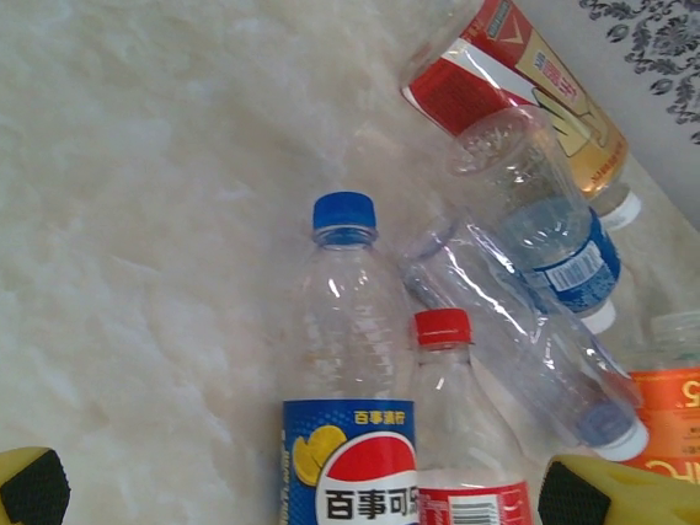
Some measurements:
If arms enter from the left and right edges of the photo and the nearer arm always does the grasp, should the left arm take the red-capped bottle at (460, 518)?
Answer: No
Which way in the image would the blue-label bottle at (350, 481) need to slide to cover the red-capped bottle at (460, 518), left or right?
Answer: Right
